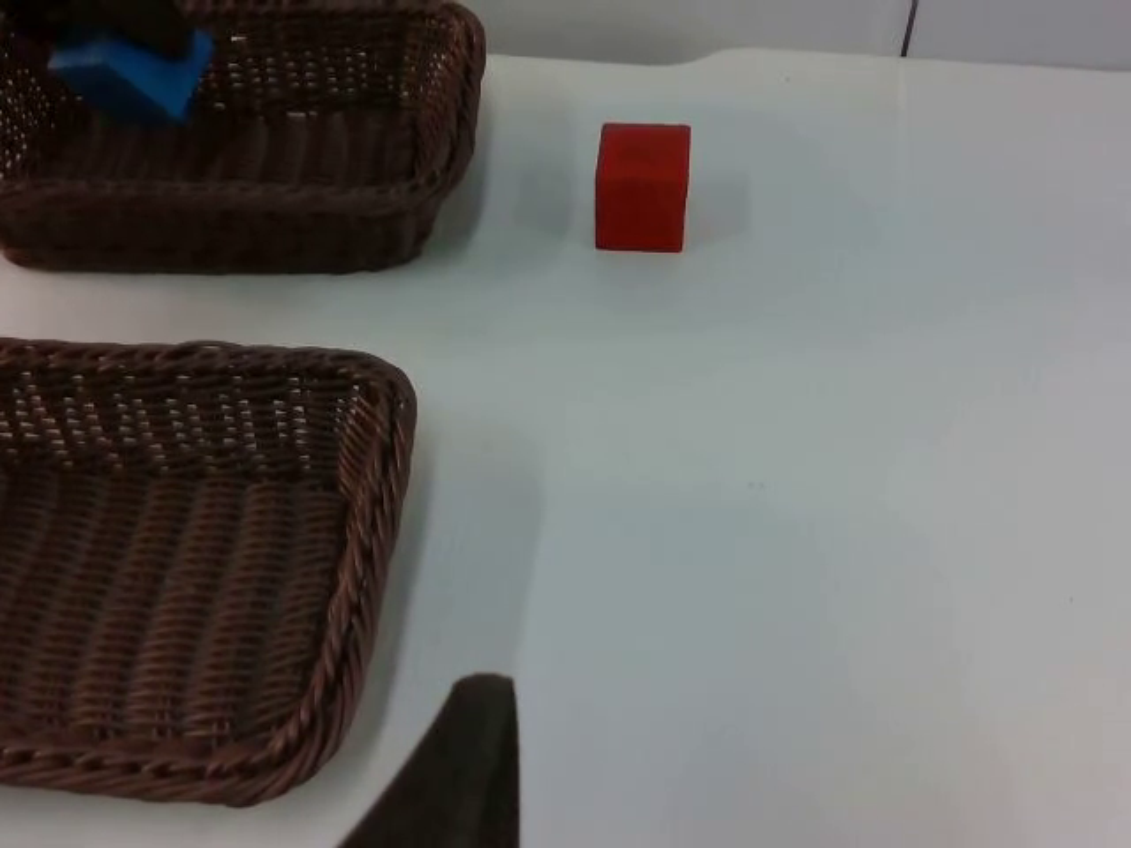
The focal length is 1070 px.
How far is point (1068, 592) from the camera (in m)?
0.449
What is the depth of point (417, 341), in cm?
55.8
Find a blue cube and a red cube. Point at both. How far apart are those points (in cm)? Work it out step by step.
Blue cube: pixel (124, 80), depth ≈ 53.0 cm
Red cube: pixel (645, 158), depth ≈ 57.0 cm
Offset in the image plane ≈ 25.9 cm
Depth offset = 57.0 - 53.0 = 4.0 cm
Total distance = sqrt(offset in the image plane^2 + depth offset^2) = sqrt(25.9^2 + 4.0^2) = 26.2 cm
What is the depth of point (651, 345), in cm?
55.1
